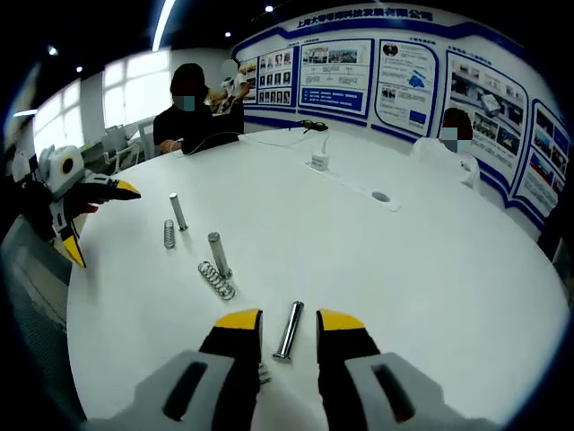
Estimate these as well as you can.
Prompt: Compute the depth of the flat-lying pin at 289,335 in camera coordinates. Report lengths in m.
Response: Roughly 0.138 meters.

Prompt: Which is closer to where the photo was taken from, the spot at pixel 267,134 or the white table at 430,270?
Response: It's the white table at 430,270.

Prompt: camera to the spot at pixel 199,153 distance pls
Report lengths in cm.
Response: About 56.6 centimeters.

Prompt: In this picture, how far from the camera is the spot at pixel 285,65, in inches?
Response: Estimated at 89.1 inches.

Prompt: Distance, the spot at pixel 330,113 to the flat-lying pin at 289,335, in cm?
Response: Around 259.2 centimeters.

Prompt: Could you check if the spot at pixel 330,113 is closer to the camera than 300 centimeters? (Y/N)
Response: Y

